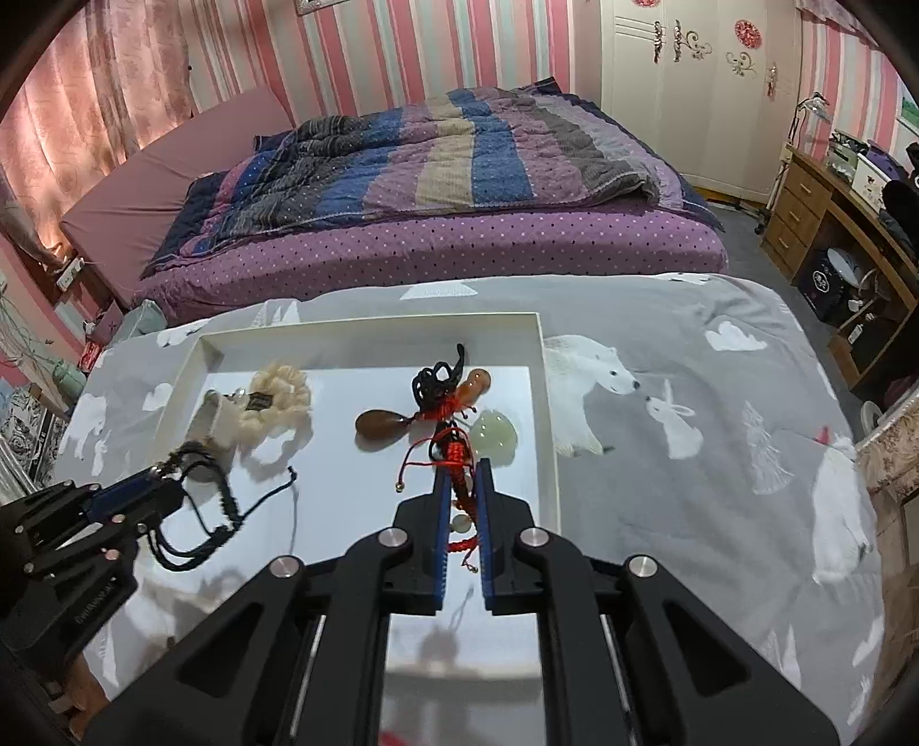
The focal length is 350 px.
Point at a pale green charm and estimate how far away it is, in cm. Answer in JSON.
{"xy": [493, 436], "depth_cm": 22.9}
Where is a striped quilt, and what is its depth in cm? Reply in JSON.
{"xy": [470, 148], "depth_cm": 108.5}
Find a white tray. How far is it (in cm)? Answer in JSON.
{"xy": [359, 364], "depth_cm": 28.6}
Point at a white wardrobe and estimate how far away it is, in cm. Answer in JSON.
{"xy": [713, 130], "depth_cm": 143.7}
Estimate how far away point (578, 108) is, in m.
1.471
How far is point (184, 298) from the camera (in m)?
0.978
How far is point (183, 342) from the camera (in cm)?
33.5
